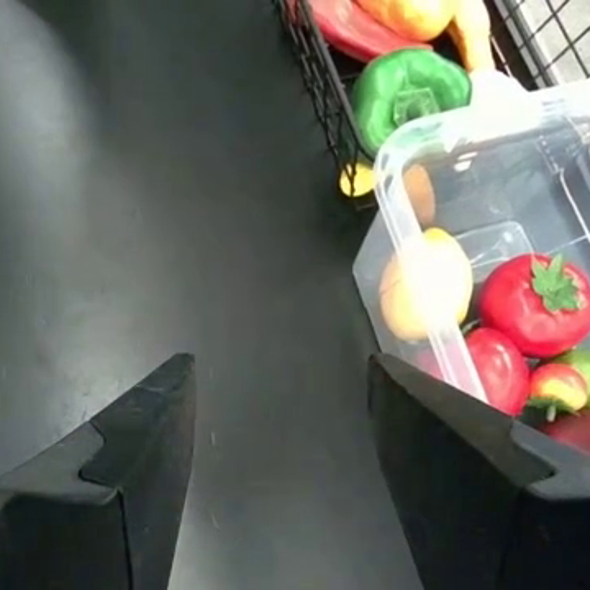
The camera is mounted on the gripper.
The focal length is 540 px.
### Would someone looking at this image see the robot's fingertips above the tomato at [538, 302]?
no

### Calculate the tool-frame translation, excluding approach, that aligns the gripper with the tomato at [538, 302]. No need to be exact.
17 cm right, then 7 cm down

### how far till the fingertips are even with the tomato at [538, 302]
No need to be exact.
21 cm

